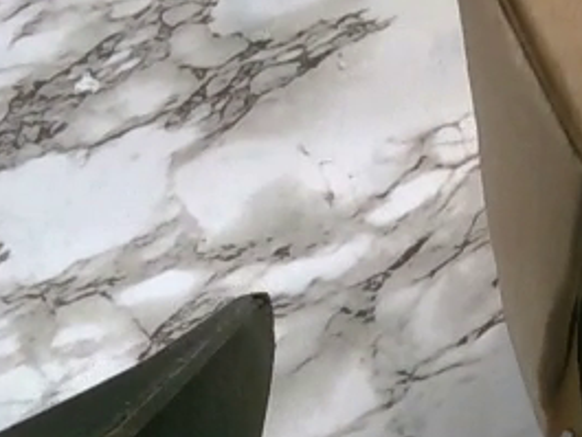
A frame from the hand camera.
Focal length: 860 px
### please estimate depth for pixel <326, 407>
Roughly is fine. Spell it out.
Twenty centimetres.

### Depth ordering question: pixel <137, 135> in front of pixel <392, 418> relative to the camera? Yes or no?
No.

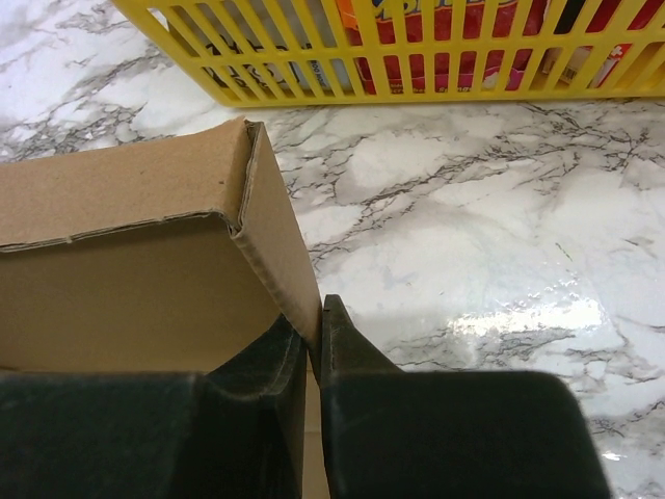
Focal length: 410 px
### please estimate depth for pixel <450, 273>
Roughly is fine. Spell it out.
Twenty-five centimetres.

### Depth ordering question: pixel <482, 257> in front of pixel <303, 177> relative to the camera? Yes or no?
Yes.

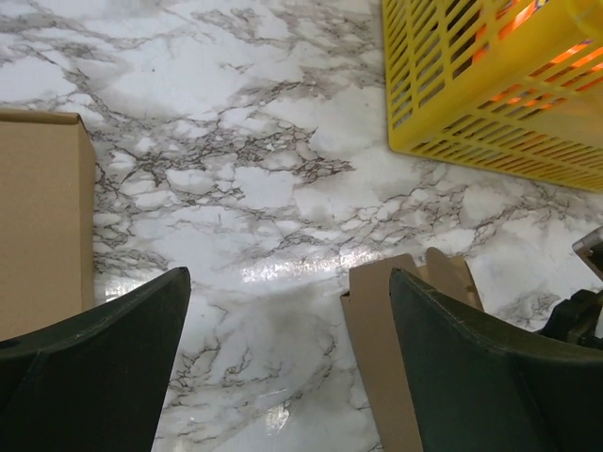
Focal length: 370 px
### please estimate depth for pixel <368, 362>
Roughly is fine. Spell it out.
Thirty-two centimetres.

### Depth ordering question: pixel <246, 187> in front of pixel <101, 427> relative to the camera? Yes or no?
No.

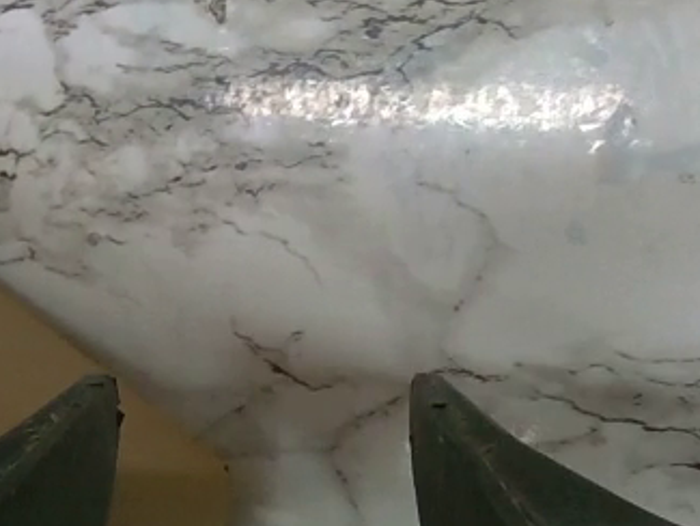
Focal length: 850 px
### please estimate depth for pixel <311, 242>
Roughly is fine. Spell it out.
Twenty centimetres.

### Depth ordering question: pixel <283, 438> in front of pixel <614, 216> relative to the camera? Yes or no?
No.

